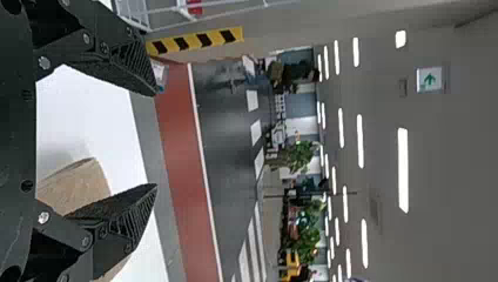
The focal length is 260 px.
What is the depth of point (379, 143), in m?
4.838
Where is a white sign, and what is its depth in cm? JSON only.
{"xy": [429, 74], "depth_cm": 256.8}
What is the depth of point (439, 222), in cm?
294.3
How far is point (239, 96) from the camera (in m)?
5.728
